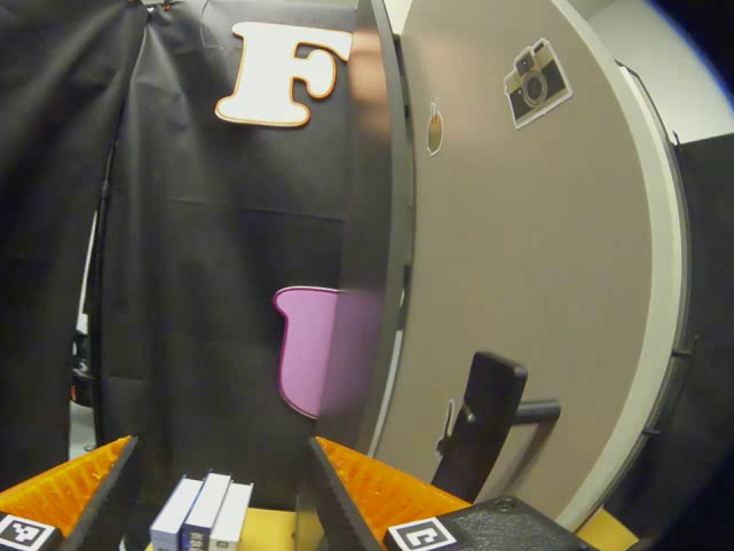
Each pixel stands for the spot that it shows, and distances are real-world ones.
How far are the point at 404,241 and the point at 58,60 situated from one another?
1.862 ft

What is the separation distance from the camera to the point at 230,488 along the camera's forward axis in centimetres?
45.1

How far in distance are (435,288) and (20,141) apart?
0.538 m

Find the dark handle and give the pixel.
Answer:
[481, 426]

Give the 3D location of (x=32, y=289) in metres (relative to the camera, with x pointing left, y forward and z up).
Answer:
(0.482, 0.371, -0.022)

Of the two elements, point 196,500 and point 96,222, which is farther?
point 96,222

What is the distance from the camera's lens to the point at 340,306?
0.576 metres

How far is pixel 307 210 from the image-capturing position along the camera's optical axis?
63.0cm

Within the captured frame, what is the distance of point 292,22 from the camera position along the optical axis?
24.46 inches

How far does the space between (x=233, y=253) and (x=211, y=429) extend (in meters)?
0.392

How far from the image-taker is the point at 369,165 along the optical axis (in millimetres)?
432

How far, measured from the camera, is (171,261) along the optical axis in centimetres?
57.6

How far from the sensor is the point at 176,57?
1.886 ft

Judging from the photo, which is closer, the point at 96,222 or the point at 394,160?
the point at 394,160

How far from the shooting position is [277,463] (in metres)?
0.657

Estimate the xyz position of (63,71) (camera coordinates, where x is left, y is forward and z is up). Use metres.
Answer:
(0.410, 0.328, 0.373)

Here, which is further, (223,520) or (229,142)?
(229,142)

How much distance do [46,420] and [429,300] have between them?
62.0cm
